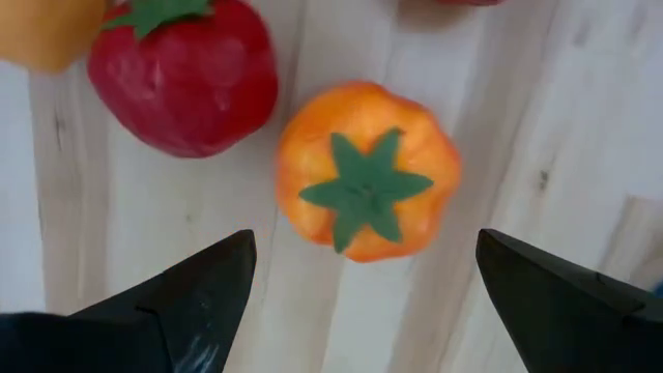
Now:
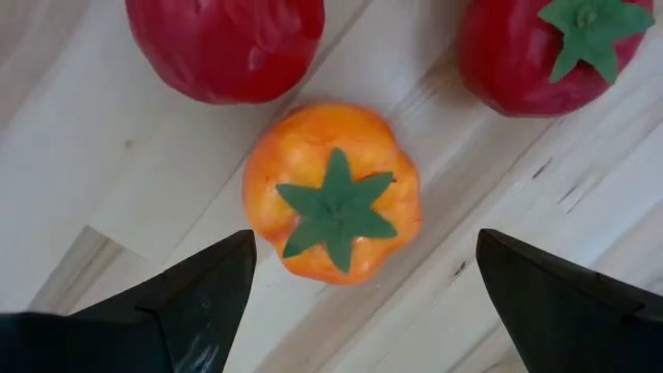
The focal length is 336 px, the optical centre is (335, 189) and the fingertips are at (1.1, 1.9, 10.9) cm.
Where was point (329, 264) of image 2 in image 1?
[382, 240]
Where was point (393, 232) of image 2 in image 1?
[427, 182]
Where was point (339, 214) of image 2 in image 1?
[369, 191]
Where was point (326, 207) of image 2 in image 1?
[353, 190]
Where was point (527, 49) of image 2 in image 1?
out of view
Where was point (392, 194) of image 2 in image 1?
[408, 147]
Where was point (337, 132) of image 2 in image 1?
[328, 118]
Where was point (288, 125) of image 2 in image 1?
[287, 136]
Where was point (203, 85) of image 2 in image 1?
[197, 143]
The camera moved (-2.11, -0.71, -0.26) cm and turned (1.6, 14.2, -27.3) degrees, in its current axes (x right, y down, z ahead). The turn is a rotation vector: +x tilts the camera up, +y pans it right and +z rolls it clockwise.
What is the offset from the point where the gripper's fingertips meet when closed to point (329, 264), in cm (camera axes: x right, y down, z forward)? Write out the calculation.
In image 1: (382, 240)
Lens distortion: small
With the camera's turn undone = (382, 240) rotated by (-1.6, -14.2, 27.3) degrees = (270, 246)
Parallax in x = 270 - 329 = -59 px
Pixels from centre = 270 - 335 = -65 px
Depth = (focal length * move right - pixels from centre * move ahead) / parallax = (336 * (-2.11) - (-65) * (-0.26)) / (-59) = (-708.96 - 16.9) / (-59) = -725.86 / (-59) = 12.3 cm
Right of the camera = (x - centre x) * depth / focal length = (329 - 335) * 12.3 / 336 = -0.2 cm
Down from the camera = (y - centre y) * depth / focal length = (264 - 189) * 12.3 / 336 = 2.7 cm
Offset = (right, down, depth) - fingertips = (-0.2, 2.7, 12.3) - (1.1, 1.9, 10.9) = (-1.3, 0.8, 1.4) cm
Between the fingers? maybe
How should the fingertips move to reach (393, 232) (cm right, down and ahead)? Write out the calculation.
In image 1: (427, 182)
Lens distortion: small
With the camera's turn undone = (427, 182) rotated by (-1.6, -14.2, 27.3) degrees = (336, 214)
Parallax in x = 336 - 393 = -57 px
Pixels from centre = 336 - 335 = 1 px
Depth = (focal length * move right - pixels from centre * move ahead) / parallax = (336 * (-2.11) - 1 * (-0.26)) / (-57) = (-708.96 - (-0.26)) / (-57) = -708.7 / (-57) = 12.4 cm
Right of the camera = (x - centre x) * depth / focal length = (393 - 335) * 12.4 / 336 = 2.1 cm
Down from the camera = (y - centre y) * depth / focal length = (232 - 189) * 12.4 / 336 = 1.6 cm
Offset = (right, down, depth) - fingertips = (2.1, 1.6, 12.4) - (1.1, 1.9, 10.9) = (1.0, -0.3, 1.5) cm
Between the fingers? maybe
